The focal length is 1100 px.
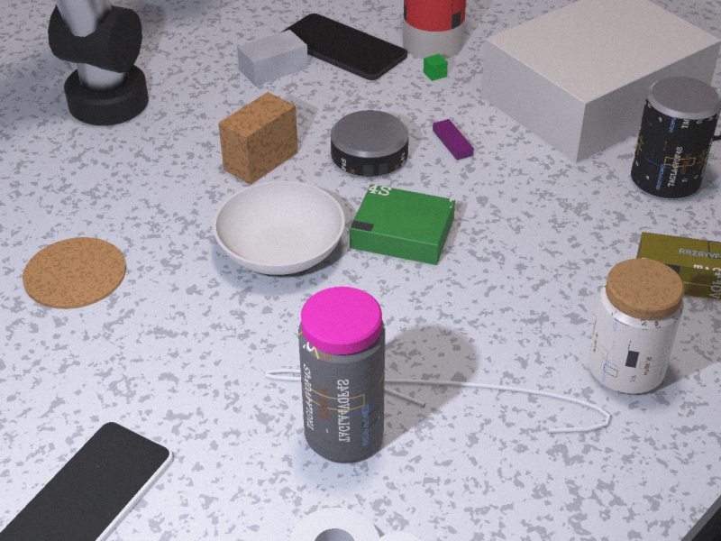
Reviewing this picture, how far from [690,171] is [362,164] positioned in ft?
1.115

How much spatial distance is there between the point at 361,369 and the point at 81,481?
251 millimetres

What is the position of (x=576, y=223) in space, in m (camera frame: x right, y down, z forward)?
(0.222, -0.049, 1.129)

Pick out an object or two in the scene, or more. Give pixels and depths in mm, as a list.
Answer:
- block [452,139]: 1214 mm
- cube [435,67]: 1312 mm
- box [259,137]: 1150 mm

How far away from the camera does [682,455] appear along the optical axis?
0.910 meters

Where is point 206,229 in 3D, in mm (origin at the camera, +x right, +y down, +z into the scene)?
(-157, -42, 1124)

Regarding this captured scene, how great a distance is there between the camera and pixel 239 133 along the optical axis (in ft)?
3.735

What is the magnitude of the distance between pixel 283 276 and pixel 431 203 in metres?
0.169

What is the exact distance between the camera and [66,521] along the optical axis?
0.856 m

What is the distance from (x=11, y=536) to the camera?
846 millimetres

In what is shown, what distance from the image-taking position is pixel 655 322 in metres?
0.898

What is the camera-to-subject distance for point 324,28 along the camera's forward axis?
139.8 centimetres

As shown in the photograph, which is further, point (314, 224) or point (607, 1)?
point (607, 1)

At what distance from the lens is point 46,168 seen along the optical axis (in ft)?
3.938

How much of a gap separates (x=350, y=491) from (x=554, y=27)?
25.05 inches

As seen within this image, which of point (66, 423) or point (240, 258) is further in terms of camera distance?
point (240, 258)

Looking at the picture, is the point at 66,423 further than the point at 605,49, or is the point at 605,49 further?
the point at 605,49

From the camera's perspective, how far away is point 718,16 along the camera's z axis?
143.2 cm
